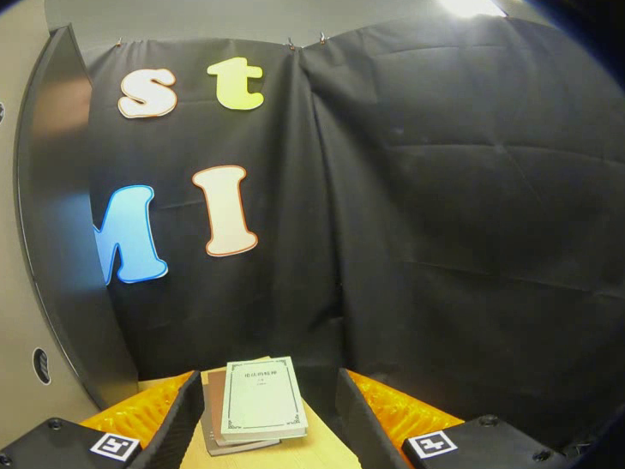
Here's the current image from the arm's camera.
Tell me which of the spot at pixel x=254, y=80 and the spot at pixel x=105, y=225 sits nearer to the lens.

The spot at pixel x=105, y=225 is closest.

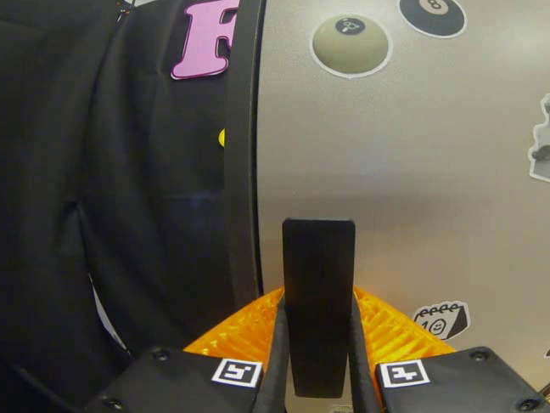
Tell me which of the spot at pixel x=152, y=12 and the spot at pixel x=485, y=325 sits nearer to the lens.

The spot at pixel x=485, y=325 is closest.

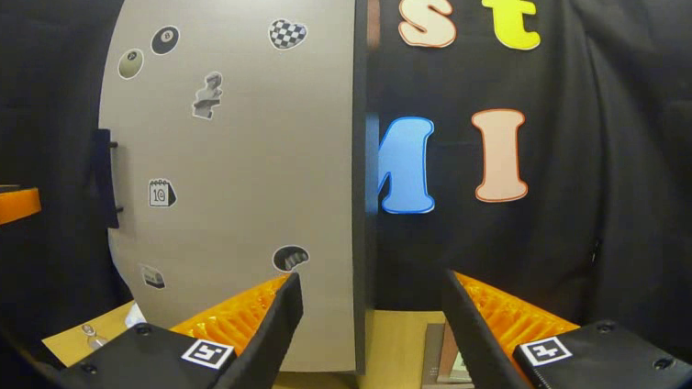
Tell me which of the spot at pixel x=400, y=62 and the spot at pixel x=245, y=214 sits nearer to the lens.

The spot at pixel x=245, y=214 is closest.

